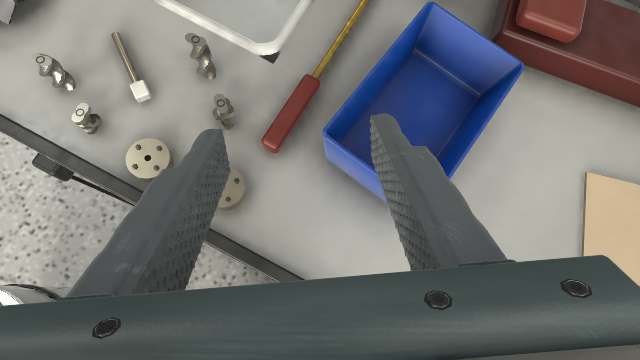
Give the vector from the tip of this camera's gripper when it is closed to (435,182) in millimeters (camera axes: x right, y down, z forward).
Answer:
(48, 19, -75)

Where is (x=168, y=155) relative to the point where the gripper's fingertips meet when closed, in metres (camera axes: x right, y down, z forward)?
(-0.147, -0.007, 0.221)

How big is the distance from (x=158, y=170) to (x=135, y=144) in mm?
38

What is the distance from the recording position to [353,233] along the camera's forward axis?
0.443 m

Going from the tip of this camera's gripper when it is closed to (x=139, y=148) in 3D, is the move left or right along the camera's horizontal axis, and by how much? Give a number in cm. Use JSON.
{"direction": "left", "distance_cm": 17.6}

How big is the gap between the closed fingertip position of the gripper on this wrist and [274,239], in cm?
24.3

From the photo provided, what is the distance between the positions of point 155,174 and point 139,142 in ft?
0.130

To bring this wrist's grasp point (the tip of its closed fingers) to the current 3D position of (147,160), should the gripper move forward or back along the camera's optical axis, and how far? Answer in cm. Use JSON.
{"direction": "forward", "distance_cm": 22.8}

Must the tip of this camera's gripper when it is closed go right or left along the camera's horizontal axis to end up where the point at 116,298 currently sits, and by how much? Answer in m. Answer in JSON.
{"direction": "left", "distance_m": 0.029}

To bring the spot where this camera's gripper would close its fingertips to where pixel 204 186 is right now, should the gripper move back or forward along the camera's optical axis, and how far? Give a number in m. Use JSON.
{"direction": "back", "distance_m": 0.046}

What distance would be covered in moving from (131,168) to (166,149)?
0.039 meters

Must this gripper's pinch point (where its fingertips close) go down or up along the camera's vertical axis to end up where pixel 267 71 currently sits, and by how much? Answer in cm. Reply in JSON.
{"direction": "up", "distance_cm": 11.0}

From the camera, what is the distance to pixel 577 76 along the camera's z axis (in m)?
0.502

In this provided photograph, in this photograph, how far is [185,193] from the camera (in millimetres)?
142

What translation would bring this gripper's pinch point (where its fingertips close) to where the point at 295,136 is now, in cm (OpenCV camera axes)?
(-1.7, -3.1, 25.9)

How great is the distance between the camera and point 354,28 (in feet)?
1.677

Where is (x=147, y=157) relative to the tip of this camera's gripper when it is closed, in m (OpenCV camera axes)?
(-0.171, -0.006, 0.224)

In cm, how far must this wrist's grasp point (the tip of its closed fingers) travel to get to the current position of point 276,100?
28.1

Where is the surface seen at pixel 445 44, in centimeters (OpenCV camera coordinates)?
(14.4, -15.5, 47.1)

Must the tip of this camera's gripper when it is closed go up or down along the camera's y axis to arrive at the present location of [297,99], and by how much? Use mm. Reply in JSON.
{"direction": "up", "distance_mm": 71}
